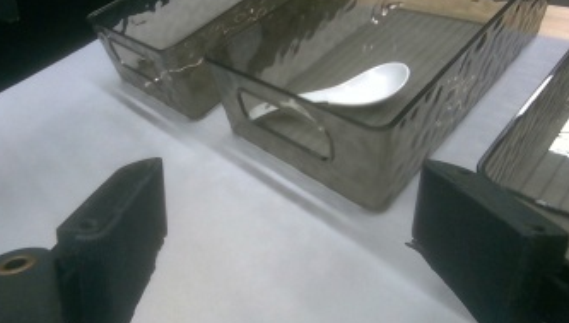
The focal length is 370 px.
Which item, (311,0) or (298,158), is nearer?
(298,158)

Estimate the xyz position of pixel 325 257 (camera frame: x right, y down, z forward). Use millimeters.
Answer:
(24, 58, 231)

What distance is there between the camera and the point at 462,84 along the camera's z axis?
0.248 metres

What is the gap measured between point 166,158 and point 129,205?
0.253 meters

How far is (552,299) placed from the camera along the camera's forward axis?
6.7 centimetres

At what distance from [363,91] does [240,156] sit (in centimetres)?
11.3

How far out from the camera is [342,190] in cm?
25.3

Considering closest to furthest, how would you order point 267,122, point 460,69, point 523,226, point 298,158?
point 523,226 < point 460,69 < point 298,158 < point 267,122

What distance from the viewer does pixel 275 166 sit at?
11.32 inches

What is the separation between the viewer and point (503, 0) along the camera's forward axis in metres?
0.354

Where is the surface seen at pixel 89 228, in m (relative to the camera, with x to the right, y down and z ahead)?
(-0.034, 0.012, 0.062)

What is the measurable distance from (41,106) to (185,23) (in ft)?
0.645

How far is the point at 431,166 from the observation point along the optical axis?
9.3 cm

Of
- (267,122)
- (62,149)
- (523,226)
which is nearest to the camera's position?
(523,226)

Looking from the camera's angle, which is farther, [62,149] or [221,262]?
[62,149]

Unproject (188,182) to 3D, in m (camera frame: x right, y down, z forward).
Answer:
(-0.076, 0.016, 0.290)

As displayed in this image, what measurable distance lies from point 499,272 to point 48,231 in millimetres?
305

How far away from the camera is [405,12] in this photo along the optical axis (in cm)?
41.0

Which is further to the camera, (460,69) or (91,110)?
(91,110)

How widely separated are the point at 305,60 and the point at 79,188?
0.235 m

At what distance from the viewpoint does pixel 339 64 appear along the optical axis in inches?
14.33

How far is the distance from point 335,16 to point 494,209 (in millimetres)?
326

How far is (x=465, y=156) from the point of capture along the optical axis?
0.876 feet
